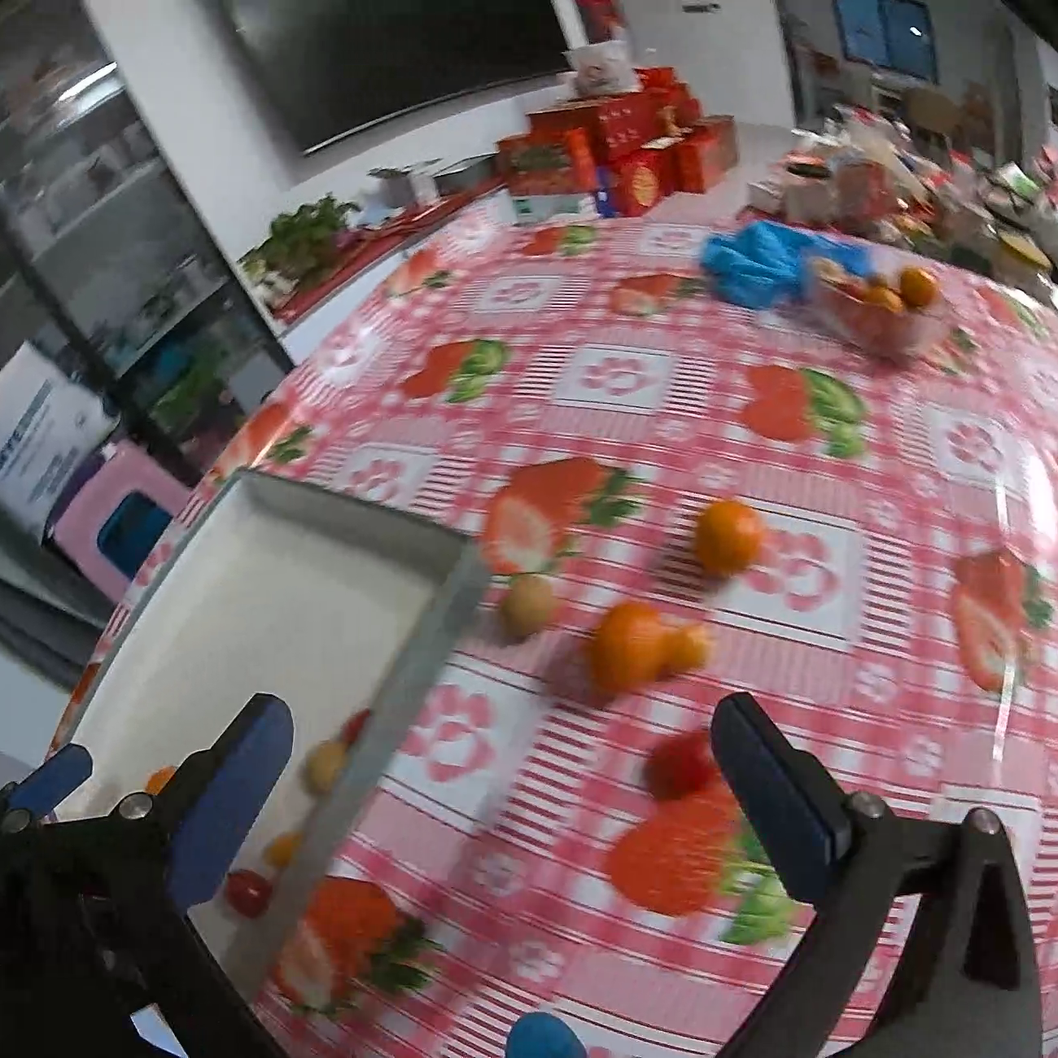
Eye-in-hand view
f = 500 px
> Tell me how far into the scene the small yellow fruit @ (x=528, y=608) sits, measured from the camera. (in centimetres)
Approximately 21.4 cm.
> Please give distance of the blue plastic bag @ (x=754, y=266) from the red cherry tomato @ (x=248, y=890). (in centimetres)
~51.5 cm
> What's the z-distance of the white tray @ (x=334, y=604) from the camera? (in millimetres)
The depth is 268 mm.
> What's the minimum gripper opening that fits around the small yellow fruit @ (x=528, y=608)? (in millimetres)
The small yellow fruit @ (x=528, y=608): about 24 mm.
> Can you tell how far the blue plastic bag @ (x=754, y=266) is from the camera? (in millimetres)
Estimated at 312 mm.
